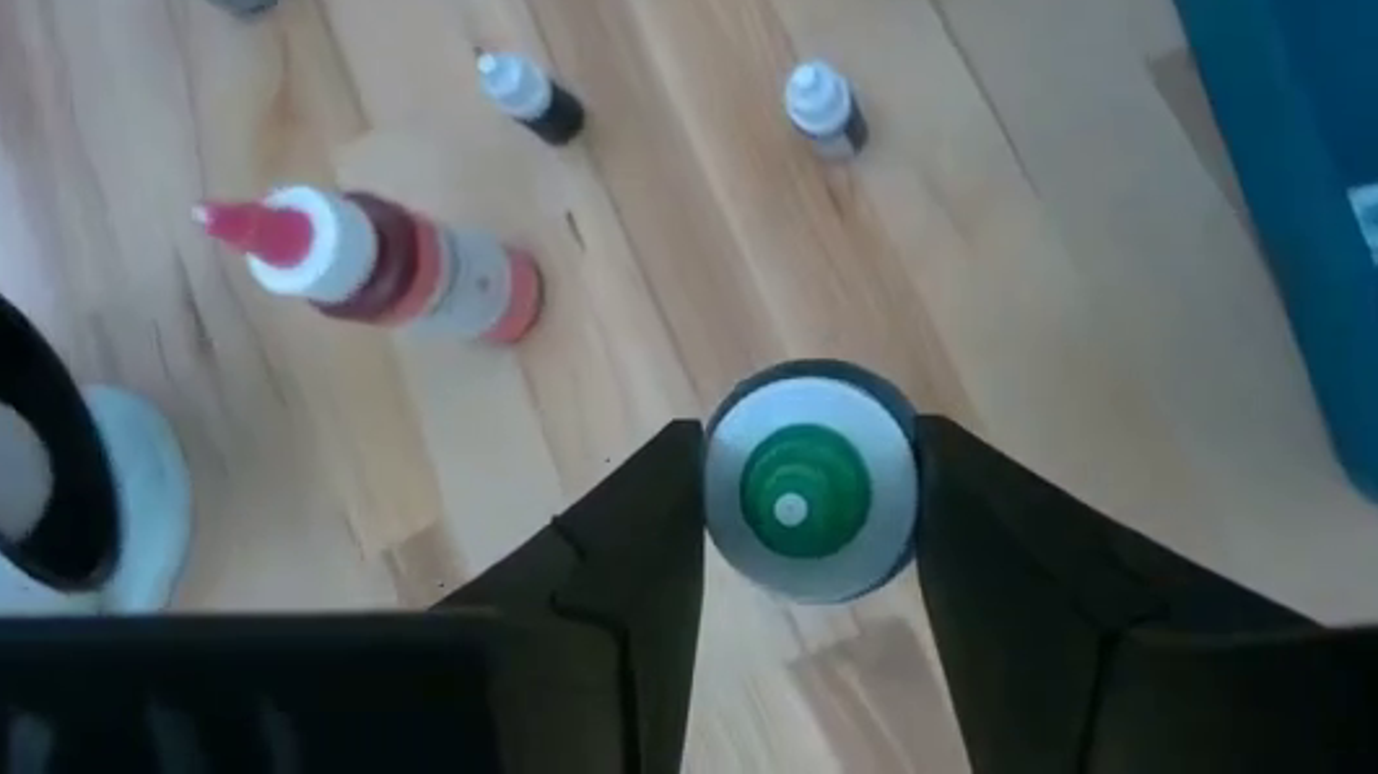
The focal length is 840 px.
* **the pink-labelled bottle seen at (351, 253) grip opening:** 3 centimetres
